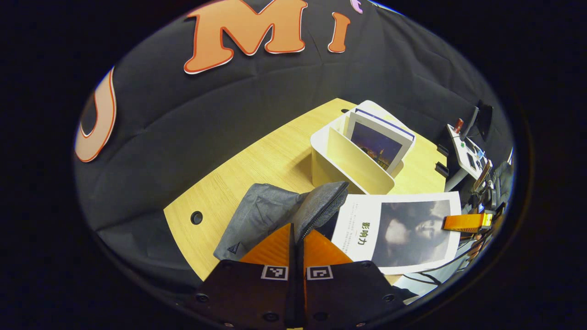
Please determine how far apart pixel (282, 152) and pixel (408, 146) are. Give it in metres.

0.433 metres

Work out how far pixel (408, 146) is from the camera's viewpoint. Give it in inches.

9.7 inches

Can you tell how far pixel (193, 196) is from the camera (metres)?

0.458 metres

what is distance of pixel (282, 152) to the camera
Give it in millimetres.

564 millimetres

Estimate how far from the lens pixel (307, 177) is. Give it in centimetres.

48.6 centimetres

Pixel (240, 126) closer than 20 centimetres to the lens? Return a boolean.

false

